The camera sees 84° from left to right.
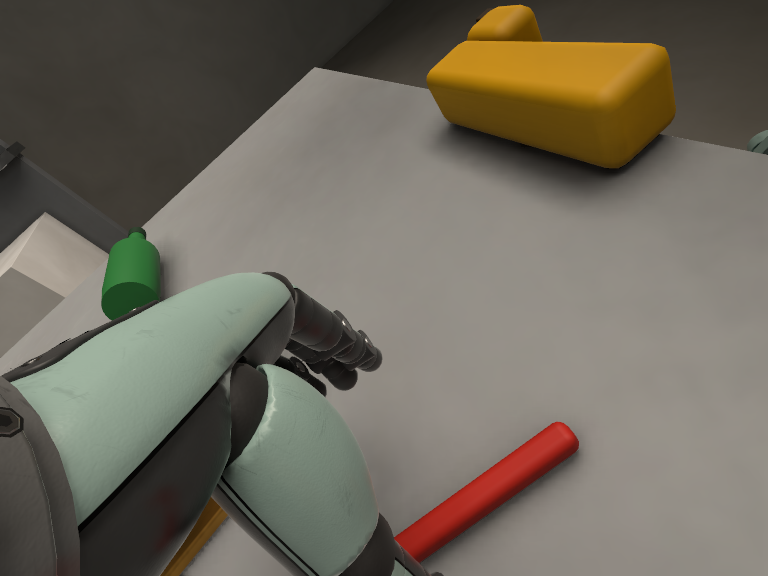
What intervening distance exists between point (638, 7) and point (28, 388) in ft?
8.27

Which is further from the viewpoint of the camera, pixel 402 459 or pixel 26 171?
pixel 26 171

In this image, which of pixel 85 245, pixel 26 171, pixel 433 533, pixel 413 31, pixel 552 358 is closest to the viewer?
pixel 433 533

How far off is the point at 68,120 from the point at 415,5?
10.382ft

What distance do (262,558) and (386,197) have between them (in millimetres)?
320

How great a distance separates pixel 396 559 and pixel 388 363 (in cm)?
19.9

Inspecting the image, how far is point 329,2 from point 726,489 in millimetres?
4840

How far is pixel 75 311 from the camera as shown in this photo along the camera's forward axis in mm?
815

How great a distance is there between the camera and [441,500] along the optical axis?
0.736ft

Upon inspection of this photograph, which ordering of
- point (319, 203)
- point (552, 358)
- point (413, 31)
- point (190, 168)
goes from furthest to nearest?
point (190, 168), point (413, 31), point (319, 203), point (552, 358)

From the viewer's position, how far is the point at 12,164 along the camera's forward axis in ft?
7.82

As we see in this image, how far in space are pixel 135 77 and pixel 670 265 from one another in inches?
179.35

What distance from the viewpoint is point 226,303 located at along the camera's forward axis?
3.90 inches

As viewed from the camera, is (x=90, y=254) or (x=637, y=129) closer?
(x=637, y=129)

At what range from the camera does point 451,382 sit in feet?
0.86

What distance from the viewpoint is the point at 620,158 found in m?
0.28

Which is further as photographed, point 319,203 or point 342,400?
point 319,203

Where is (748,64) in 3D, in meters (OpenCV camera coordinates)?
(1.174, -0.720, 1.376)

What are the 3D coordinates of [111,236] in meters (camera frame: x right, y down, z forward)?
(-1.759, -0.332, 2.760)

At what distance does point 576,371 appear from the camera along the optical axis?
22.5 centimetres

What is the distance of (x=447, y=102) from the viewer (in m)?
0.41

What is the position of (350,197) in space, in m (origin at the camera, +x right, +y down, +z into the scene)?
(-0.037, -0.101, 0.478)

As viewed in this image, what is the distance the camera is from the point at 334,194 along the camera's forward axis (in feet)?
1.66
